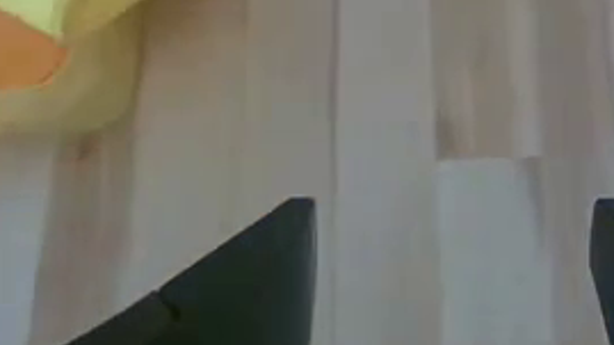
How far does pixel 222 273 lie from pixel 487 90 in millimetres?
256

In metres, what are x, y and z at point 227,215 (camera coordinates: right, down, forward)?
(-0.034, 0.018, 0.331)

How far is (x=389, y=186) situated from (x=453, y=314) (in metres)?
0.059

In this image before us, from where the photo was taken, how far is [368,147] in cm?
32.4

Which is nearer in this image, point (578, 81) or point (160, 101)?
point (578, 81)

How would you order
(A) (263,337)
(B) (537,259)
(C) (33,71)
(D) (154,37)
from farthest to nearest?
(D) (154,37) > (C) (33,71) > (B) (537,259) > (A) (263,337)

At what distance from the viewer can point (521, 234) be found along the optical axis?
297 mm

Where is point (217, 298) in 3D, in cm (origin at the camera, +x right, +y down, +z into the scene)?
(-0.8, 1.2, 7.6)

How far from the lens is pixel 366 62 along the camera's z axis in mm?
336

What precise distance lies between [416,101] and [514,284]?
0.292 feet

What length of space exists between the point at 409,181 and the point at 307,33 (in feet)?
0.289

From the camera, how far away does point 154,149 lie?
13.72 inches

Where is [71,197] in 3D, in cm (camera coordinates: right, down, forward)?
(-10.5, 1.0, 35.1)

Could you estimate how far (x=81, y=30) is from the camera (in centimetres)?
31.1

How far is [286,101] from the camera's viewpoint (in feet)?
1.115

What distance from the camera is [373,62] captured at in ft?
1.099

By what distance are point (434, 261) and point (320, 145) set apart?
0.072m

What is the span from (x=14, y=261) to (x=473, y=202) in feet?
0.671

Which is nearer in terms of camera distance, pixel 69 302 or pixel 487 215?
pixel 487 215

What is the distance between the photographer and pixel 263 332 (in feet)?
0.267

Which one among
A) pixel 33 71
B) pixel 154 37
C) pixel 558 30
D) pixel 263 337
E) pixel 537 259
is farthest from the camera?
pixel 154 37

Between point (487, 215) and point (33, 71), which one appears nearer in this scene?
point (487, 215)

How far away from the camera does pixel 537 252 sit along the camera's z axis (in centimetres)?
29.4
